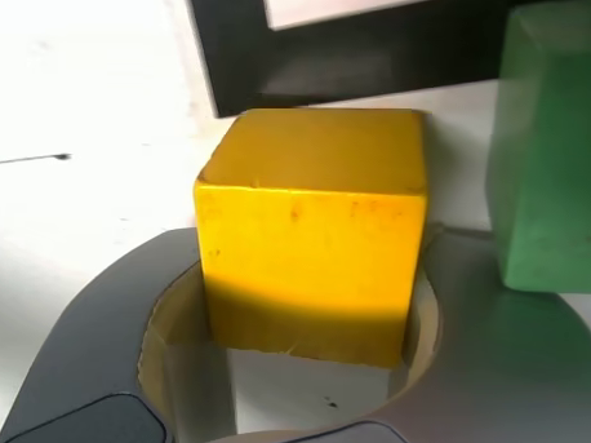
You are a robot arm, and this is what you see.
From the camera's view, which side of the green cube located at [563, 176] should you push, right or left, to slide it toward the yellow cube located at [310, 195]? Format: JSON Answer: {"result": "right"}
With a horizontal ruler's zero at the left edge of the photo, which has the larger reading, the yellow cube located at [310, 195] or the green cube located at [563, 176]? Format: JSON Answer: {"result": "the green cube"}
